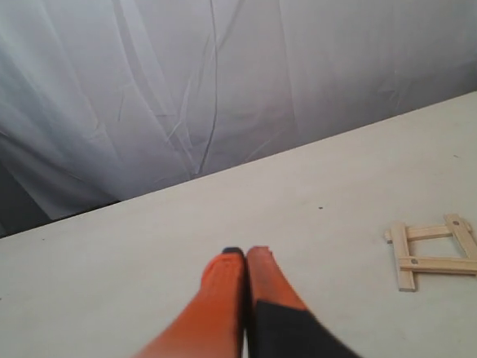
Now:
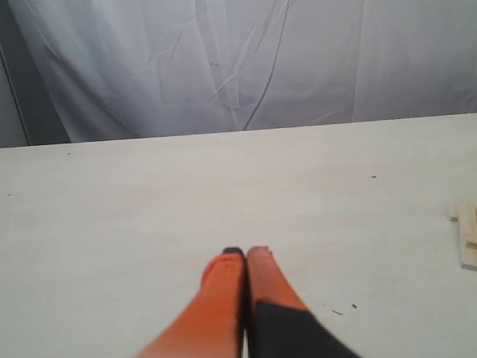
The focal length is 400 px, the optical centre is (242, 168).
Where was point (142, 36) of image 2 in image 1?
[86, 105]
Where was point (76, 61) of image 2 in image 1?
[26, 137]
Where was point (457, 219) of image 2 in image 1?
[391, 242]
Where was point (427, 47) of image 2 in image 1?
[349, 61]
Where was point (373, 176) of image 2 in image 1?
[320, 207]
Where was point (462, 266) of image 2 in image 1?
[399, 289]
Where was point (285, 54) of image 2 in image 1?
[224, 93]
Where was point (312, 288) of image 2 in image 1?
hidden
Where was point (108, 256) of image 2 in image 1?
[105, 348]
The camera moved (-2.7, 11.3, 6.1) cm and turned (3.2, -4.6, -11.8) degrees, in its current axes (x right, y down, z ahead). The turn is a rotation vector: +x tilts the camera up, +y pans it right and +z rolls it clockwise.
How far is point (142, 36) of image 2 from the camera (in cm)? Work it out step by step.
In image 1: (86, 105)
Lens distortion: small
Without the rotation = (86, 105) rotated by (-3.2, 4.6, 11.8) degrees = (136, 103)
Shift in y = 103 - 36 = 67 px
Pixels from centre = 103 - 168 = -65 px
Depth = (focal length · move down - pixels from centre · move ahead) / shift = (400 · 11.3 - (-65) · 6.1) / 67 = (4520 - (-396.5)) / 67 = 4916.5 / 67 = 73.4 cm
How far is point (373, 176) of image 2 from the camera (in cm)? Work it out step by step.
In image 1: (320, 207)
Lens distortion: small
Without the rotation = (320, 207) rotated by (-3.2, 4.6, 11.8) degrees = (342, 249)
Shift in y = 249 - 176 = 73 px
Pixels from centre = 249 - 168 = 81 px
Depth = (focal length · move down - pixels from centre · move ahead) / shift = (400 · 11.3 - 81 · 6.1) / 73 = (4520 - 494.1) / 73 = 4025.9 / 73 = 55.1 cm
